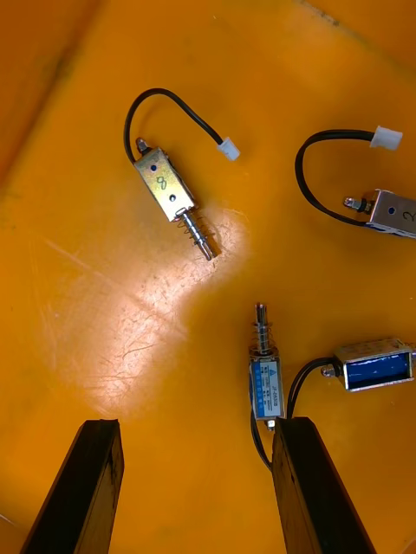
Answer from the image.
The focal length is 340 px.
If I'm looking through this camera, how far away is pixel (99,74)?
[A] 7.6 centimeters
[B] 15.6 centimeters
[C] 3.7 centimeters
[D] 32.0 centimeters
[B]
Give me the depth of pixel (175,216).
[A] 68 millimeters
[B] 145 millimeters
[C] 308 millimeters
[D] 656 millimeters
[B]
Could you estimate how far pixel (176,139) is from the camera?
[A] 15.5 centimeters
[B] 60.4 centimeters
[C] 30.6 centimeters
[A]
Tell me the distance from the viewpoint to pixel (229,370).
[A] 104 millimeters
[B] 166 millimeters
[B]
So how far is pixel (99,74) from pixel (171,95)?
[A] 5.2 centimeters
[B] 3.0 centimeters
[A]
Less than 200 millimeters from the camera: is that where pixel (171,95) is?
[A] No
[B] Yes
[B]
